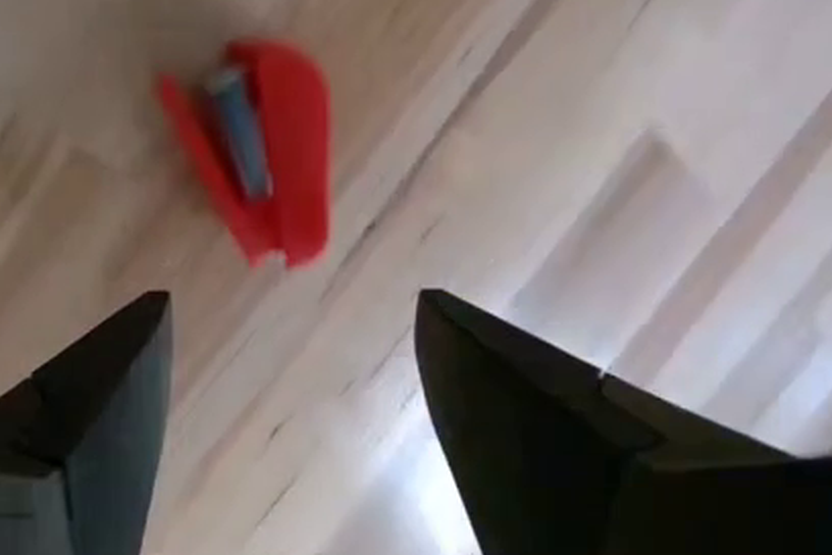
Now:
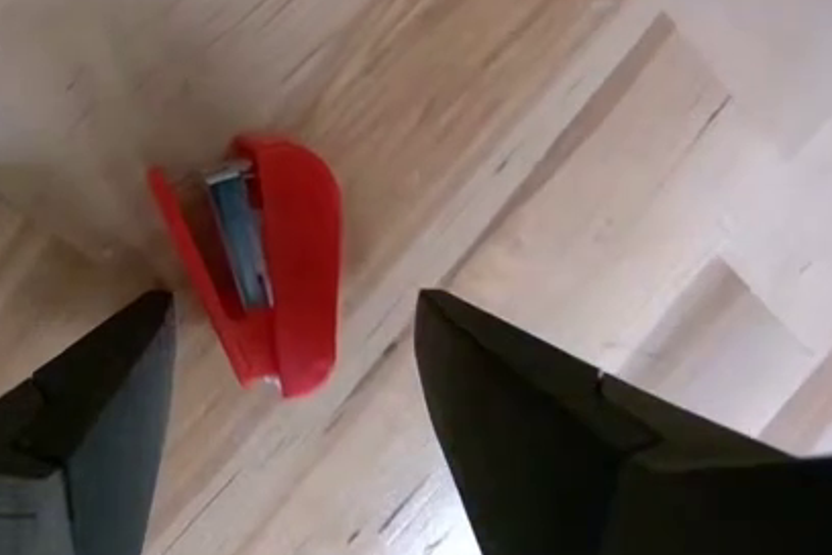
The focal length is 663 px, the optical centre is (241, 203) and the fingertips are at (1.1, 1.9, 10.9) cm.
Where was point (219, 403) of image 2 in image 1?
[231, 279]
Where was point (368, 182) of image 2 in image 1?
[350, 75]
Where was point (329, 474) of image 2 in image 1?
[327, 332]
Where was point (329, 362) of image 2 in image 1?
[324, 236]
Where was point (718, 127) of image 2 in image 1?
[648, 17]
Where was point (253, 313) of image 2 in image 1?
[256, 200]
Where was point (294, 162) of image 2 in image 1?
[289, 70]
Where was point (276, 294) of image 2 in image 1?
[275, 184]
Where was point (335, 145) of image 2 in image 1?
[320, 41]
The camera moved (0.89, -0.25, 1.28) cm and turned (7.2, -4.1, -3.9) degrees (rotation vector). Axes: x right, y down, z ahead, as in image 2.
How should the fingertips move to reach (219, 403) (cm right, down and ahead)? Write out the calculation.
Same point in image 1: (231, 279)
Lens distortion: small
Without the rotation = (231, 279) rotated by (-7.2, 4.1, 3.9) degrees = (271, 366)
Disparity in x = 271 − 219 = 52 px
Pixels from centre = 271 − 241 = 30 px
Depth = (focal length × move right − pixels from centre × move ahead) / disparity = (663 × 0.89 − 30 × 1.28) / 52 = (590.07 − 38.4) / 52 = 551.67 / 52 = 10.6 cm
Right of the camera = (x − centre x) × depth / focal length = (219 − 241) × 10.6 / 663 = -0.4 cm
Down from the camera = (y − centre y) × depth / focal length = (403 − 203) × 10.6 / 663 = 3.2 cm
Offset = (right, down, depth) − fingertips = (-0.4, 3.2, 10.6) − (1.1, 1.9, 10.9) = (-1.5, 1.3, -0.3) cm
Would closing now pinch that exact spot? maybe
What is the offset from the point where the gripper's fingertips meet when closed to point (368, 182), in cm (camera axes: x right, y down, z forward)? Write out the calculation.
Same point in image 1: (350, 75)
Lens distortion: small
Without the rotation = (350, 75) rotated by (-7.2, 4.1, 3.9) degrees = (403, 168)
Disparity in x = 403 − 368 = 35 px
Pixels from centre = 403 − 241 = 162 px
Depth = (focal length × move right − pixels from centre × move ahead) / disparity = (663 × 0.89 − 162 × 1.28) / 35 = (590.07 − 207.36) / 35 = 382.71 / 35 = 10.9 cm
Right of the camera = (x − centre x) × depth / focal length = (368 − 241) × 10.9 / 663 = 2.1 cm
Down from the camera = (y − centre y) × depth / focal length = (182 − 203) × 10.9 / 663 = -0.3 cm
Offset = (right, down, depth) − fingertips = (2.1, -0.3, 10.9) − (1.1, 1.9, 10.9) = (1.0, -2.2, 0.0) cm
Would closing now pinch that exact spot? no
